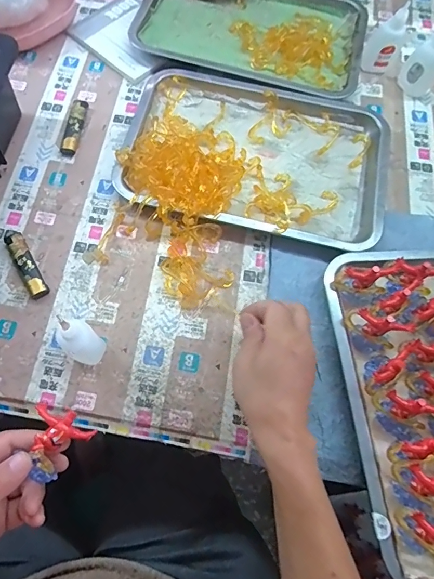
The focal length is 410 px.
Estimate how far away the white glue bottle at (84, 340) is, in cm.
36.8
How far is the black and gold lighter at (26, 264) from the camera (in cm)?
44.1
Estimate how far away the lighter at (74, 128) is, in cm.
50.9
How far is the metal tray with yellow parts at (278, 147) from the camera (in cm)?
48.1
